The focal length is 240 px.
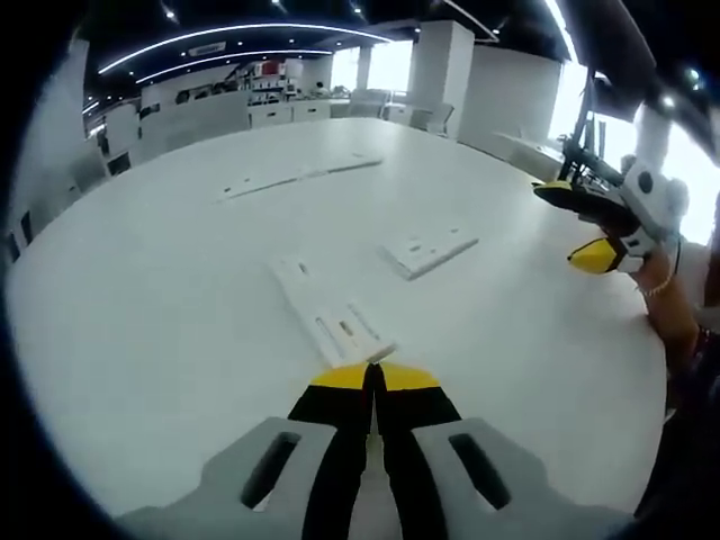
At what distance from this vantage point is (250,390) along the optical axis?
0.110m

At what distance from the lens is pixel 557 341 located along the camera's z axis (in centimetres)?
14.9

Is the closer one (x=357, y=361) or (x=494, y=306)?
(x=357, y=361)

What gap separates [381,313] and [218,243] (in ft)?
0.591

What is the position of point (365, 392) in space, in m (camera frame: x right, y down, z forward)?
(-0.002, 0.052, 0.089)

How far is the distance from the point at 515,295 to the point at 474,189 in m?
0.271

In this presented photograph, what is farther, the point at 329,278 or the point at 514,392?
the point at 329,278

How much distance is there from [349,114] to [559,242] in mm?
2700

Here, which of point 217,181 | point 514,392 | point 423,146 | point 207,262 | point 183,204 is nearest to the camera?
point 514,392

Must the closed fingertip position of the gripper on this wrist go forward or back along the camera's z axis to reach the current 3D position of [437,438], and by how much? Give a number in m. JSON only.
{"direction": "back", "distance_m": 0.069}

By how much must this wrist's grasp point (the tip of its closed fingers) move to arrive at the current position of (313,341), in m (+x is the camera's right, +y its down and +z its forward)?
(-0.034, -0.003, 0.018)

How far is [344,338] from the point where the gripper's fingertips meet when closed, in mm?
27

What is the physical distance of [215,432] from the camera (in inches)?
3.33

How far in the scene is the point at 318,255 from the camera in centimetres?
20.8

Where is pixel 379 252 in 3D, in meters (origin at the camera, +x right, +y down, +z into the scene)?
(0.008, -0.013, 0.219)

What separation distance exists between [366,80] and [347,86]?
0.446 meters

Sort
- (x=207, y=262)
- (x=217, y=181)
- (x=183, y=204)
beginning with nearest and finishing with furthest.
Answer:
1. (x=207, y=262)
2. (x=183, y=204)
3. (x=217, y=181)

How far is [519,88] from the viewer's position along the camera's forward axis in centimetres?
254.9

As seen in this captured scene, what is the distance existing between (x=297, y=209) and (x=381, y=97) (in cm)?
309.0

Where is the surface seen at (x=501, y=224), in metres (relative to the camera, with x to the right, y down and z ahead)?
(0.185, -0.059, 0.298)

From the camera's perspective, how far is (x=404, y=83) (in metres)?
3.629

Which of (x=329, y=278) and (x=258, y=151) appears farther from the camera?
(x=258, y=151)

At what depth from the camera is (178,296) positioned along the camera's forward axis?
151 millimetres

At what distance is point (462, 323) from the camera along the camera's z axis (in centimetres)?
16.3

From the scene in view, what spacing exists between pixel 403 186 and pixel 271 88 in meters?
5.182

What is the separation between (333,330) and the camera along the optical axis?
0.151m

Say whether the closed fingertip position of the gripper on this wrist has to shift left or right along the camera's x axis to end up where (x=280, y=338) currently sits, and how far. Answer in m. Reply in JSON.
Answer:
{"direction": "left", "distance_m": 0.055}
